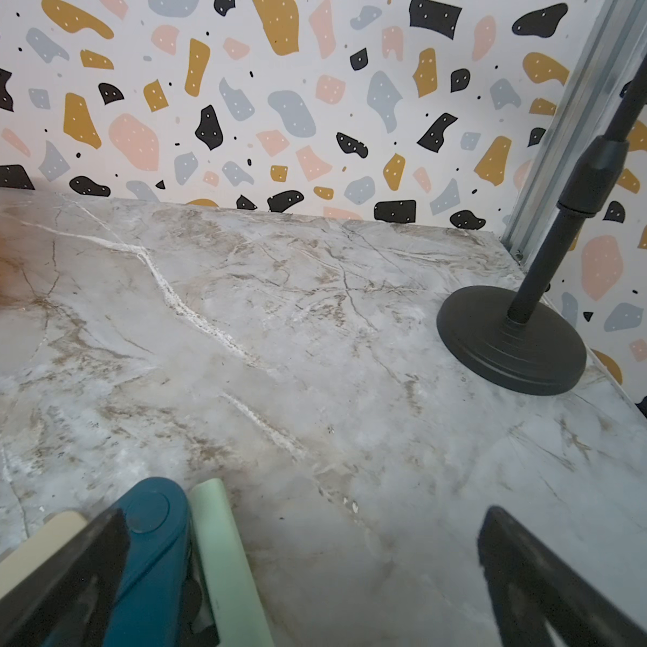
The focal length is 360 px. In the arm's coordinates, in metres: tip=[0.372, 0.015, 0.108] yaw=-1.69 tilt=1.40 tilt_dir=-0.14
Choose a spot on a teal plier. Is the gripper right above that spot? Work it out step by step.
Teal plier: at (148, 537)
Going straight down, the gripper lands at: (290, 645)
Offset right in the picture: about -0.058 m
Offset up in the picture: about 0.019 m
Picture right, in the arm's axes = (cos(yaw), sin(yaw)) = (cos(-1.69), sin(-1.69)) = (-0.119, -0.993)
Picture up, in the arm's axes = (-sin(yaw), cos(yaw)) = (0.993, -0.119)
Move = offset right * picture right + offset up * picture up = -0.058 * (-0.119, -0.993) + 0.019 * (0.993, -0.119) = (0.026, 0.055) m
Goal = tip + move = (0.372, 0.015) + (0.026, 0.055) = (0.398, 0.070) m
Length of the move = sqrt(0.026^2 + 0.055^2) = 0.061 m
Lined up (within 0.02 m)? 0.061 >= 0.02, so no
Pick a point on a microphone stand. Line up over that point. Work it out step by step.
Microphone stand: at (511, 342)
Going straight down, the gripper lands at: (290, 645)
Offset right in the picture: about 0.164 m
Offset up in the picture: about 0.171 m
Picture right, in the arm's axes = (cos(yaw), sin(yaw)) = (cos(-1.69), sin(-1.69)) = (-0.119, -0.993)
Picture up, in the arm's axes = (-sin(yaw), cos(yaw)) = (0.993, -0.119)
Move = offset right * picture right + offset up * picture up = 0.164 * (-0.119, -0.993) + 0.171 * (0.993, -0.119) = (0.150, -0.183) m
Goal = tip + move = (0.372, 0.015) + (0.150, -0.183) = (0.522, -0.168) m
Length of the move = sqrt(0.150^2 + (-0.183)^2) = 0.237 m
Lined up already (within 0.02 m)? 0.237 >= 0.02, so no
